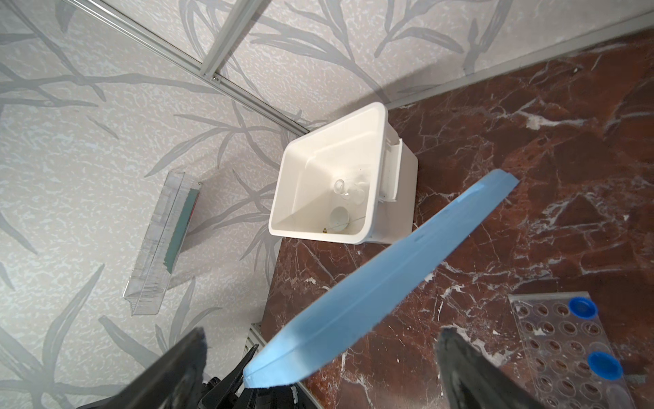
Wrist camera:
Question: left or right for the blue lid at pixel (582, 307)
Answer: right

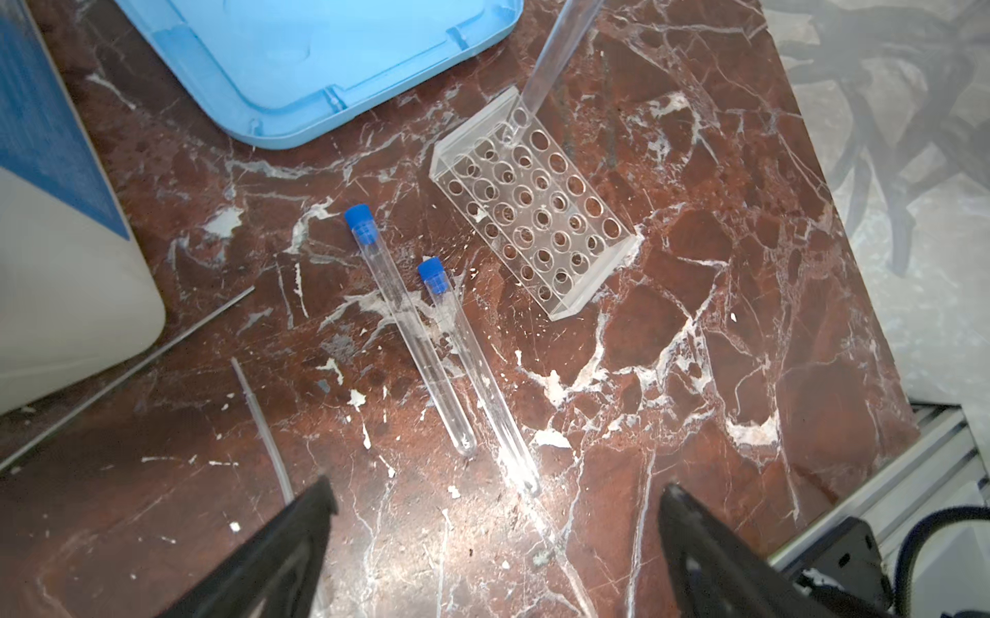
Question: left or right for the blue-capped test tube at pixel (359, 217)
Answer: left

